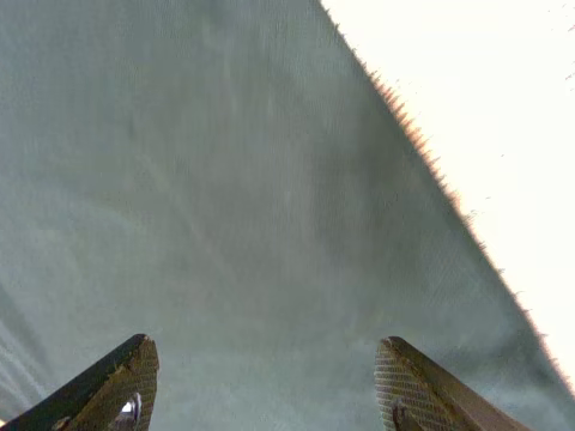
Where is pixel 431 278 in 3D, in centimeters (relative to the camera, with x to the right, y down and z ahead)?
(5.6, 2.5, 15.5)

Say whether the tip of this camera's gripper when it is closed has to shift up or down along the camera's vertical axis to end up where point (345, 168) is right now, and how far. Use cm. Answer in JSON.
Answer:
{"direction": "up", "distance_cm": 5.2}

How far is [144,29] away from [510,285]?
6.61 inches

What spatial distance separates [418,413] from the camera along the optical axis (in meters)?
0.074

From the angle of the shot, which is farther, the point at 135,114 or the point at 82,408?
the point at 135,114

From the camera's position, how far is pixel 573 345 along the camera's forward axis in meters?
0.147

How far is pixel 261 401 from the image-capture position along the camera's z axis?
247 mm

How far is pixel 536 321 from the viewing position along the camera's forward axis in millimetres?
148

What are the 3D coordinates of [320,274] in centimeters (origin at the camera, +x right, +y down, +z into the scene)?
(1.5, 2.7, 17.6)

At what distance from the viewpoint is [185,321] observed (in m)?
0.236

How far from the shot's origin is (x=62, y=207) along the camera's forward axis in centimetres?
22.7

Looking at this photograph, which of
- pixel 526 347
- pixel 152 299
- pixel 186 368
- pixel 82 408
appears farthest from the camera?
pixel 186 368

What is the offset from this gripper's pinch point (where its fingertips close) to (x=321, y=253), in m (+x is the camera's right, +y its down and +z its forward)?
(0.020, -0.018, 0.075)

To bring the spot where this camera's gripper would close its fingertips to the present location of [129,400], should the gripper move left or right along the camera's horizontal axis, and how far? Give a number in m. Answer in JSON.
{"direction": "left", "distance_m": 0.027}

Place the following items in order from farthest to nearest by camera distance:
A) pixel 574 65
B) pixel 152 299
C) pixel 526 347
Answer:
1. pixel 152 299
2. pixel 526 347
3. pixel 574 65

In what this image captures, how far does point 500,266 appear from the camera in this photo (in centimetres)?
14.2

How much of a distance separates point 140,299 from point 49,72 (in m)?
0.140

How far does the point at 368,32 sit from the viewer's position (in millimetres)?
120

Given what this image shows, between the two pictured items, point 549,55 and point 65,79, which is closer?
point 549,55

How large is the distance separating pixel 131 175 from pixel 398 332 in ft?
0.484

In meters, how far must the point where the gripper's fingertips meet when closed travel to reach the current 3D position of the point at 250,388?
0.169

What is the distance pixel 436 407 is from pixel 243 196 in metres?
0.120

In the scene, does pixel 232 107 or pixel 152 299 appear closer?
pixel 232 107

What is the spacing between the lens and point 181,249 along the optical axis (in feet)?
0.669

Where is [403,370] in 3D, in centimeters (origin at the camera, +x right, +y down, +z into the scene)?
(2.3, 3.2, 8.1)

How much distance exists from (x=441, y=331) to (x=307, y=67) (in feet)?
0.391

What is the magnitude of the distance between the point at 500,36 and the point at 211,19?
92 mm
